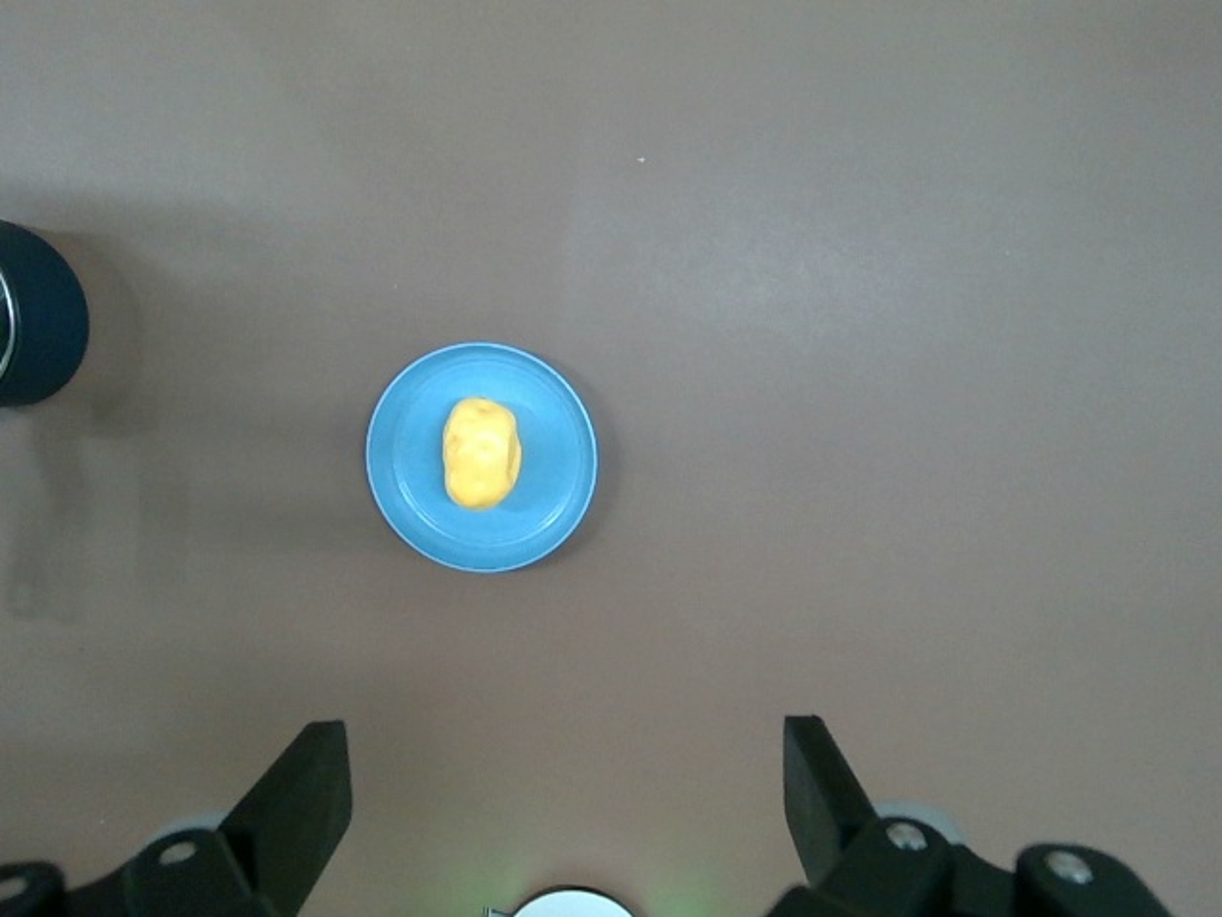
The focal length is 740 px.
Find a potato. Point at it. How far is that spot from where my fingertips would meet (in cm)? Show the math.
Where the fingertips would meet: pixel (567, 730), depth ≈ 16.4 cm
Potato: pixel (482, 453), depth ≈ 59.3 cm
Ahead = object depth - fingertip depth = 59.3 - 16.4 = 42.9 cm
Right of the fingertips ≈ -9.6 cm
Down from the fingertips ≈ -6.6 cm
Total distance = sqrt(ahead^2 + right^2 + down^2) = sqrt(42.9^2 + (-9.6)^2 + (-6.6)^2) = 44.5 cm
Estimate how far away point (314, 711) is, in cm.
69.4
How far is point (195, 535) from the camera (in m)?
0.67
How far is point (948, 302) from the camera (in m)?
0.62
